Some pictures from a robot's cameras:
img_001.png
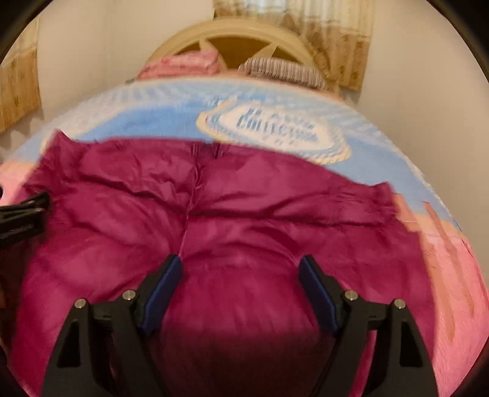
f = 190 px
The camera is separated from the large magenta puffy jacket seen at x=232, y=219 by 12.7 cm.
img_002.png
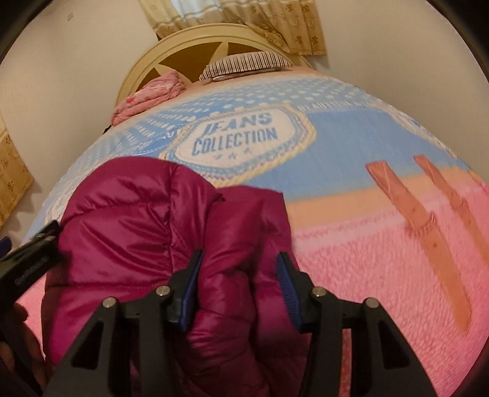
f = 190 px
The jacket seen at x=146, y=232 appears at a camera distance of 10.6 cm.
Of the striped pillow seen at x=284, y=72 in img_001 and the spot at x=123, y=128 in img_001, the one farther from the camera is the striped pillow seen at x=284, y=72 in img_001.
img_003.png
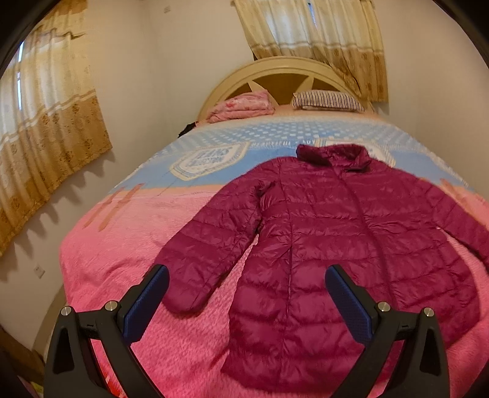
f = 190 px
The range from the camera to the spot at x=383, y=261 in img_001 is 11.1 cm.
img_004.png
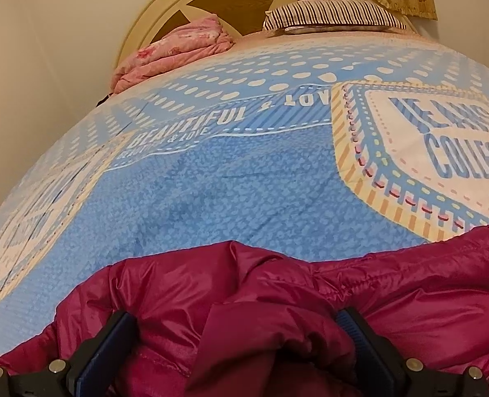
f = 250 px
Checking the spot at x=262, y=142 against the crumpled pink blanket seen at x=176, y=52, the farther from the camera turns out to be the crumpled pink blanket seen at x=176, y=52.
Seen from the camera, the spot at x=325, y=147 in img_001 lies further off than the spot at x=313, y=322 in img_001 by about 25.2 cm.
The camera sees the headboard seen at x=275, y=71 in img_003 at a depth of 146.6 cm.
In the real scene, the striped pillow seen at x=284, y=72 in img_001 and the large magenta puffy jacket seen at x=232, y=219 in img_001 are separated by 134.2 cm, point to point.
